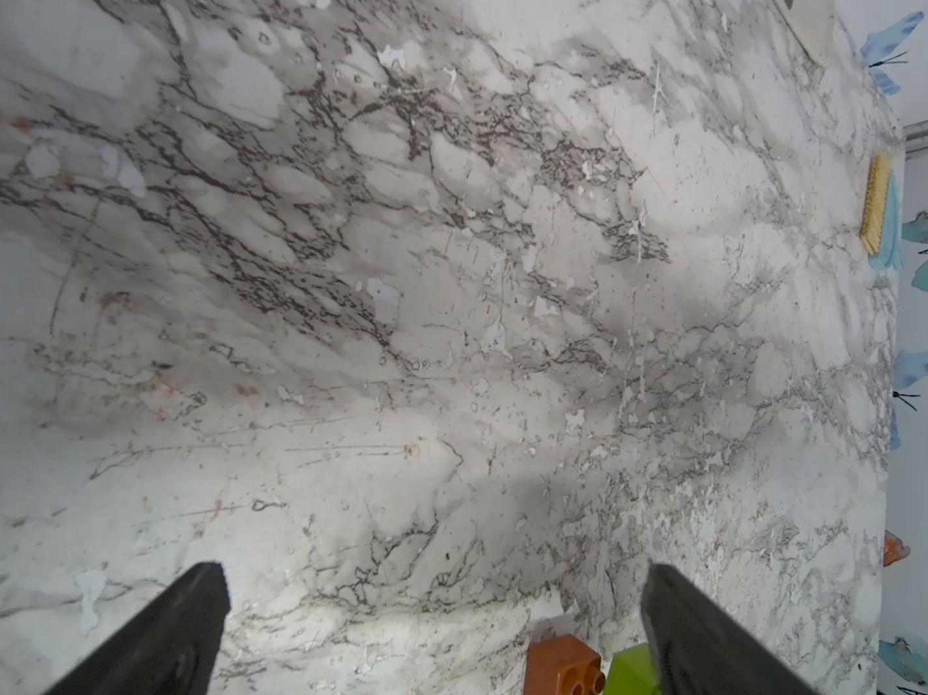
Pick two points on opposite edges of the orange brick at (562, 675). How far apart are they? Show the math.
Physical size ≈ 3.6 cm
Edge pixels: (525, 675), (604, 675)
Size in the image = 604 - 525 = 79 px
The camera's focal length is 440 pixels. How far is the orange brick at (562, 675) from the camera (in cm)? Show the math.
Distance = focal length × physical size / size in the image = 440 × 3.6 / 79 = 20.1 cm
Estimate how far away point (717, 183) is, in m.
0.308
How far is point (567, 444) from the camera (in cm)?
22.5
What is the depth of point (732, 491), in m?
0.321
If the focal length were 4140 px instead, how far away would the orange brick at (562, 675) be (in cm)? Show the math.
Distance = focal length × physical size / size in the image = 4140 × 3.6 / 79 = 188.7 cm
